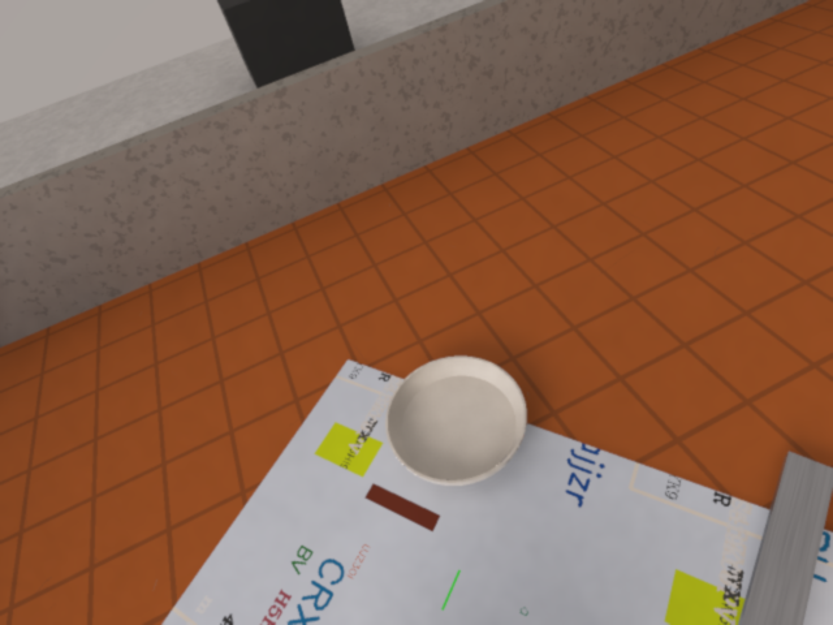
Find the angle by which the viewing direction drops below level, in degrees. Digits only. 47
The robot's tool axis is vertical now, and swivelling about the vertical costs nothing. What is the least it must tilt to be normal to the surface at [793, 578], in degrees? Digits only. 0
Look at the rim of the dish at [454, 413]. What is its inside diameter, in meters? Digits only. 0.088
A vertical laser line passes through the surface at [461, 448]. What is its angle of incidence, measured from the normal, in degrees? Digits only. 0
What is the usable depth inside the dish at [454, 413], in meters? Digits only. 0.014
